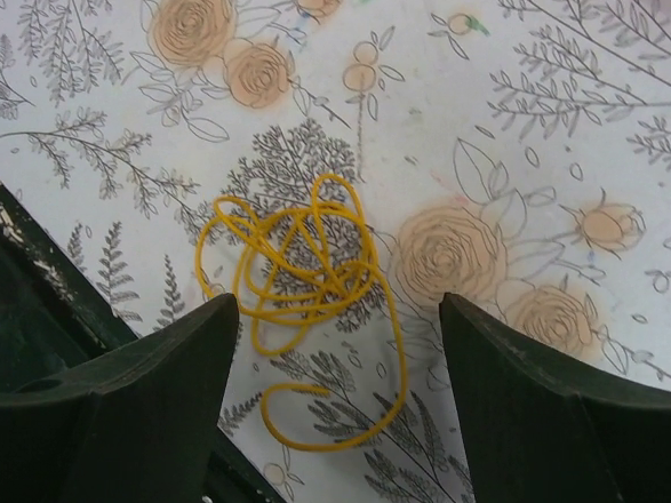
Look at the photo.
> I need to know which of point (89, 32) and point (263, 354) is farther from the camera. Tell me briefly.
Point (89, 32).
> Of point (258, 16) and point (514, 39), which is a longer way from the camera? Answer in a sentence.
Point (258, 16), it's more distant.
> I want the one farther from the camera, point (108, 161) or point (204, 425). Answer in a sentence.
I think point (108, 161).
